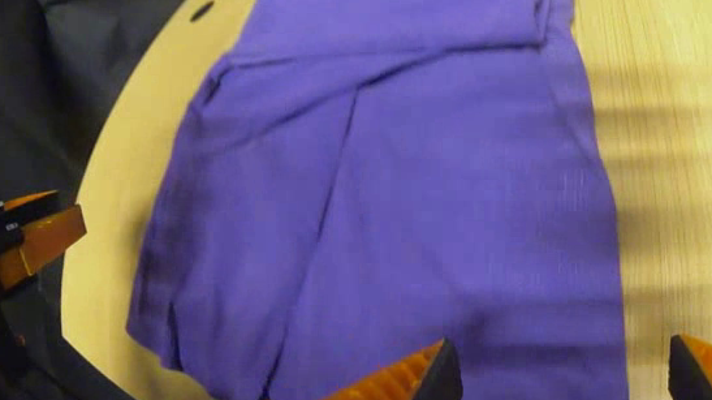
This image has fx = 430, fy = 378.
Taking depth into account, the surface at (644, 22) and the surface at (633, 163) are 14.9 cm apart.
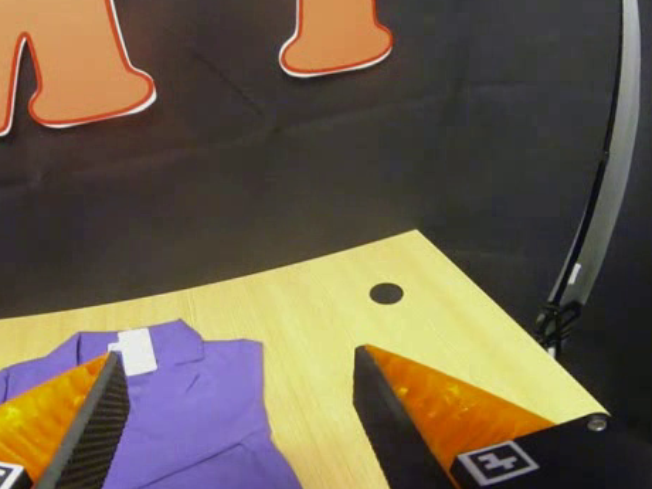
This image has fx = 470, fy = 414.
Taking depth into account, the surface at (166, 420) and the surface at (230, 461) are 11.0 cm apart.
